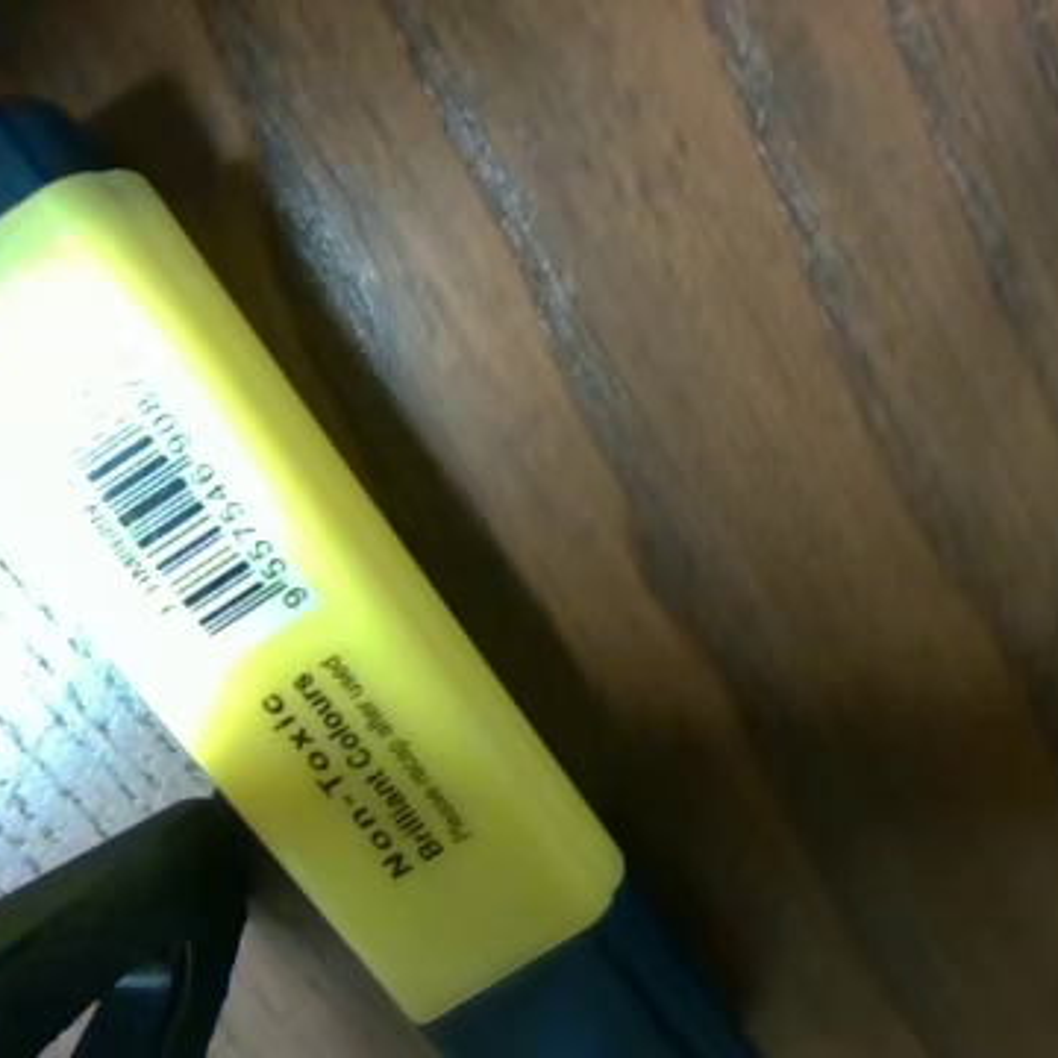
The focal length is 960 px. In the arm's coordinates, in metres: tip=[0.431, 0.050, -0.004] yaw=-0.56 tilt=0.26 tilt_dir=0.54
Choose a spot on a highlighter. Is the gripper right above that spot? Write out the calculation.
Highlighter: at (54, 339)
Spot straight below the gripper: (667, 874)
Gap right in the picture ≈ -0.048 m
Gap up in the picture ≈ 0.052 m
Picture right, in the arm's axes = (cos(yaw), sin(yaw)) = (cos(-0.56), sin(-0.56)) = (0.847, -0.531)
Picture up, in the arm's axes = (-sin(yaw), cos(yaw)) = (0.531, 0.847)
Move = gap right · picture right + gap up · picture up = -0.048 · (0.847, -0.531) + 0.052 · (0.531, 0.847) = (-0.013, 0.070) m
New position = tip + move = (0.431, 0.050) + (-0.013, 0.070) = (0.418, 0.120) m
Distance to move = √((-0.013)² + 0.070²) = 0.071 m
Lined up (within 0.02 m)? 0.071 ≥ 0.02, so no
